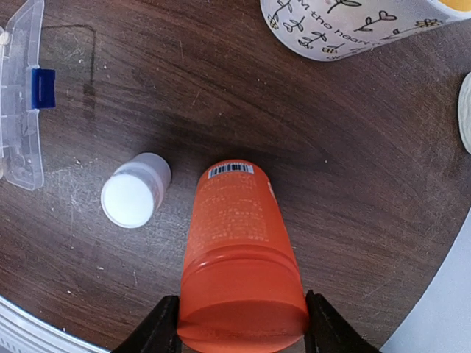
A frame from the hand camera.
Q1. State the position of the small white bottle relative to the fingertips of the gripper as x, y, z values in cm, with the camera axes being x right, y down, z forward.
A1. (-5.3, -4.6, 2.1)

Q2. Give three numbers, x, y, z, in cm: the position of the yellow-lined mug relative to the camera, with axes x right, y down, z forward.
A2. (4.4, -7.5, 11.0)

